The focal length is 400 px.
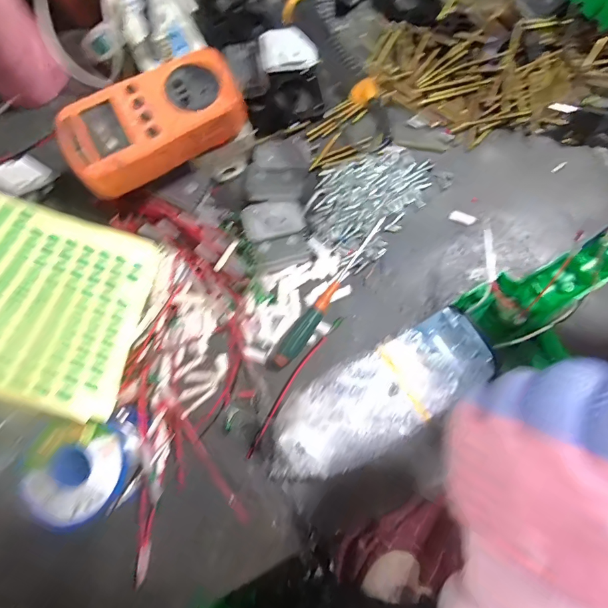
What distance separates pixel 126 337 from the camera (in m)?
0.29

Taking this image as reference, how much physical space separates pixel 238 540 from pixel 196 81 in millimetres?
338

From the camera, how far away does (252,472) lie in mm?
301

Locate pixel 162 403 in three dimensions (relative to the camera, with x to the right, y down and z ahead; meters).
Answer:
(-0.108, 0.076, 0.306)

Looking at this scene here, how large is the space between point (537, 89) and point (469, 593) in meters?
0.40

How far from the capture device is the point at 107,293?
30.2 centimetres

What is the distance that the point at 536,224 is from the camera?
341 millimetres

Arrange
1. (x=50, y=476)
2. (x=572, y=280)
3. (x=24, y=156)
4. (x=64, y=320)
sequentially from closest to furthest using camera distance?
(x=50, y=476) → (x=64, y=320) → (x=572, y=280) → (x=24, y=156)

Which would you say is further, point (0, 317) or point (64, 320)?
point (64, 320)

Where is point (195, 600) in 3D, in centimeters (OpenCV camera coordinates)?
(-7.8, 21.3, 28.9)

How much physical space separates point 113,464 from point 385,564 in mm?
298

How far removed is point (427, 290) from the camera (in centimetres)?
33.1

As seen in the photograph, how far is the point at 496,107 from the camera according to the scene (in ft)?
1.19

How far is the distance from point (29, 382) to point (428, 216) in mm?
311

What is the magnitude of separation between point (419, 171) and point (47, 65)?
0.34 m

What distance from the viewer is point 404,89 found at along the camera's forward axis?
36.3 centimetres

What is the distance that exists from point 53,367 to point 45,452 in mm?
51

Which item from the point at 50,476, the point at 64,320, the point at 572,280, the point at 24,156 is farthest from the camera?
the point at 24,156

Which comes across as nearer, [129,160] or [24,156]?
[129,160]

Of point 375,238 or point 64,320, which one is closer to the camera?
point 64,320

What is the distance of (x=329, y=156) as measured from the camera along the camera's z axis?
355 millimetres

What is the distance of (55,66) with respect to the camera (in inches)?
14.05

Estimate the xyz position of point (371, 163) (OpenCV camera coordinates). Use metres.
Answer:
(0.059, -0.122, 0.349)
